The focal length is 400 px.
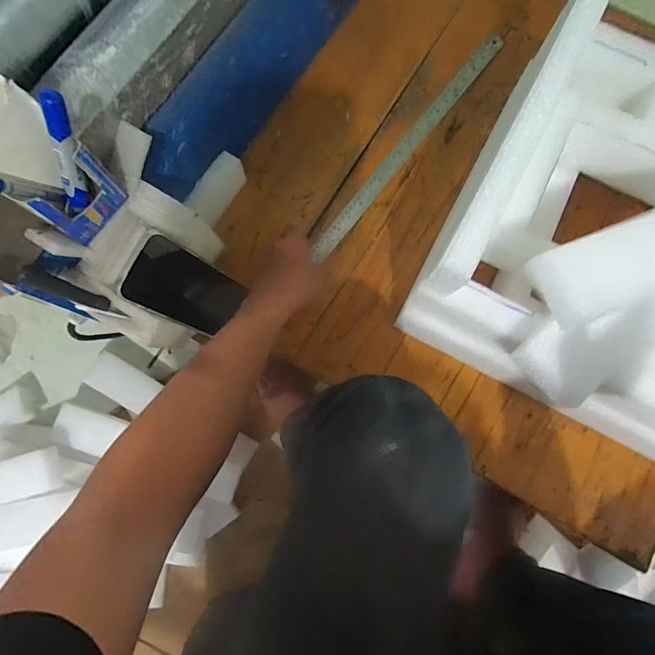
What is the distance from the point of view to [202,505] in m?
0.755

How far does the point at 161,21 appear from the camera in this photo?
37.7 cm

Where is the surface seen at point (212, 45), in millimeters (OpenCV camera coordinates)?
(-127, -312, 443)

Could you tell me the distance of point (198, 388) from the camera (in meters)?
0.335

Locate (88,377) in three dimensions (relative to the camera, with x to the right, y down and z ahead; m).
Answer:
(-0.552, 0.116, 0.924)

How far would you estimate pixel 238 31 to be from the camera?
46.7 centimetres

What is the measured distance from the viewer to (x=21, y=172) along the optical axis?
327 mm

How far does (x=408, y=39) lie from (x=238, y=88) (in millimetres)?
332

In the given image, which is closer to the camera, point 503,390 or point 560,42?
point 560,42

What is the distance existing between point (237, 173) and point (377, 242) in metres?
0.228

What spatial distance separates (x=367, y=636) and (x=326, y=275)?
17.33 inches

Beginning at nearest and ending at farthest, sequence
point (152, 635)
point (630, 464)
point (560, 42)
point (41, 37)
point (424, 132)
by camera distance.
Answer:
point (41, 37) → point (560, 42) → point (630, 464) → point (424, 132) → point (152, 635)

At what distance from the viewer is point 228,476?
77.7 cm

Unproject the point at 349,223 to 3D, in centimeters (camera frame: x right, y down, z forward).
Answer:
(3.3, -15.6, 60.2)

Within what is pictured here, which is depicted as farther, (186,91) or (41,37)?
(186,91)

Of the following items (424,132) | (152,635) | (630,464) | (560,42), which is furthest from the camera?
(152,635)

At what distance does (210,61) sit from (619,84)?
51.0 centimetres

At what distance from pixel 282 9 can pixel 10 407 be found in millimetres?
899

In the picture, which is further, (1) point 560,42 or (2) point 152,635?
(2) point 152,635

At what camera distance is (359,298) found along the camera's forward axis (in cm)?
58.1

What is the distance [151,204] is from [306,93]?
1.209 feet

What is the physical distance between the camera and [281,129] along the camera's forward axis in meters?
0.633

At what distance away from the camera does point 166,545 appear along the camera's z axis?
1.032 ft
